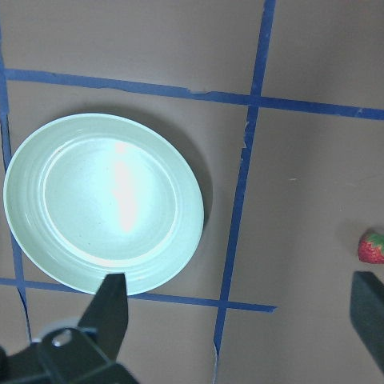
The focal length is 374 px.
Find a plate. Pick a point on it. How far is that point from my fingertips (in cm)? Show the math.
Where the fingertips would meet: pixel (237, 282), depth ≈ 15.9 cm
Plate: pixel (105, 200), depth ≈ 38.5 cm
Forward = object depth - fingertip depth = 38.5 - 15.9 = 22.6 cm
Right of the fingertips ≈ -12.0 cm
Down from the fingertips ≈ -2.8 cm
Straight-line distance = sqrt(forward^2 + right^2 + down^2) = sqrt(22.6^2 + (-12.0)^2 + (-2.8)^2) = 25.7 cm
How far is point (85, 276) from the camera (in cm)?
40.7
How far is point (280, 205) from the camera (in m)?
0.389
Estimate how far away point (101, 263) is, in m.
0.409
